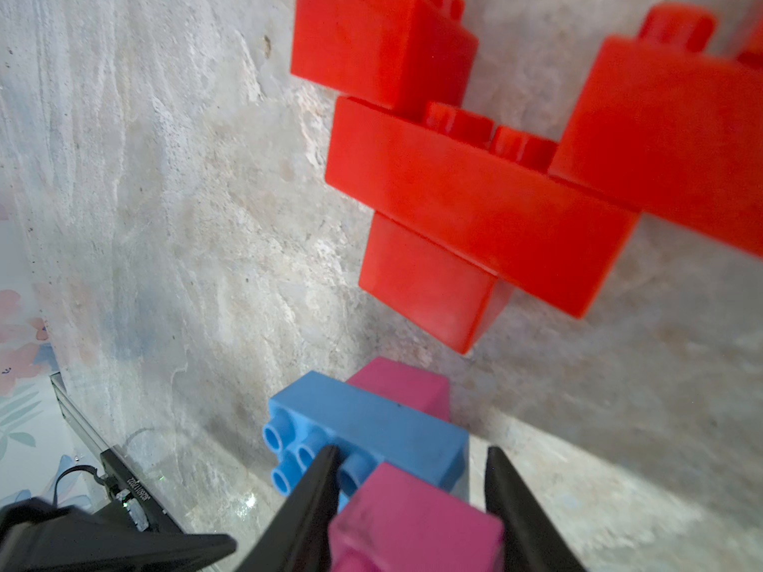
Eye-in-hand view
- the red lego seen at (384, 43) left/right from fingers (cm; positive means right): -0.8
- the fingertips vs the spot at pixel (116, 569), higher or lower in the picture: higher
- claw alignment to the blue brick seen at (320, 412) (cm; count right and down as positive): [-3.0, -0.8]
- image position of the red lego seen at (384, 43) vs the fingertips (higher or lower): higher
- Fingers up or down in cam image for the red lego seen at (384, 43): up
